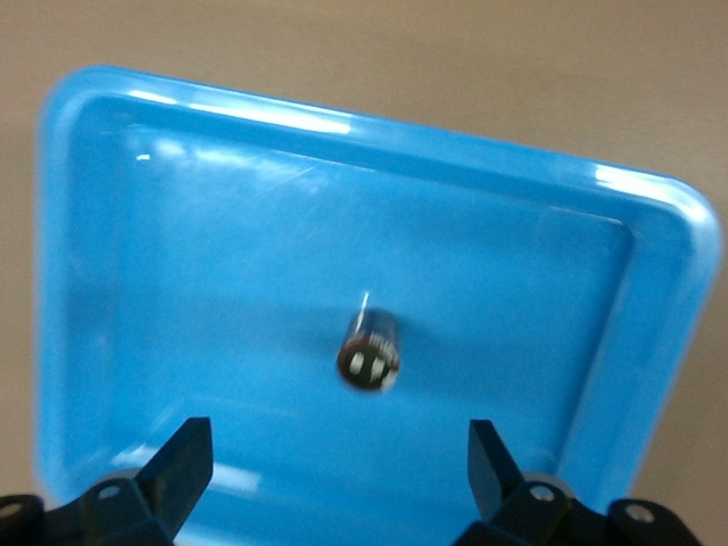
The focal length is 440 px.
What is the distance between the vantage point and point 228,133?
227 mm

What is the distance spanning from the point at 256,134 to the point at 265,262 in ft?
0.225

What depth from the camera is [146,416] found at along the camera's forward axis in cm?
27.6

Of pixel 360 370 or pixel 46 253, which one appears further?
pixel 46 253

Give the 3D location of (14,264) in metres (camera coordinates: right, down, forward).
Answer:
(-0.213, -0.008, 0.263)

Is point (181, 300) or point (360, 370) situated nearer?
point (360, 370)

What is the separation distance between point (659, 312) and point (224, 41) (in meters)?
0.260

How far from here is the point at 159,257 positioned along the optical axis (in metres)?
0.252

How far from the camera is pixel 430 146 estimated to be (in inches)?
7.63

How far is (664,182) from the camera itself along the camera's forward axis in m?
0.193

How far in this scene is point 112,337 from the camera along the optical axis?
26.5 centimetres

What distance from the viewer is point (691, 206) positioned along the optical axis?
0.642ft

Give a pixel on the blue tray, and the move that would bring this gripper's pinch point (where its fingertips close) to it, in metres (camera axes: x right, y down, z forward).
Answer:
(102,284), offset (-0.143, -0.058, 0.090)

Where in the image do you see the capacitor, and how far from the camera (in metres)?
(370, 350), 0.198 metres

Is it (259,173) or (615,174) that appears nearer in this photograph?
(615,174)

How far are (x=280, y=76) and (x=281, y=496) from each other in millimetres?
249

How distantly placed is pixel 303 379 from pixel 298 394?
10 mm

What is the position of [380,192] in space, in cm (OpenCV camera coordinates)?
(0.7, -4.5, 23.5)

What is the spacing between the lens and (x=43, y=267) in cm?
23.0
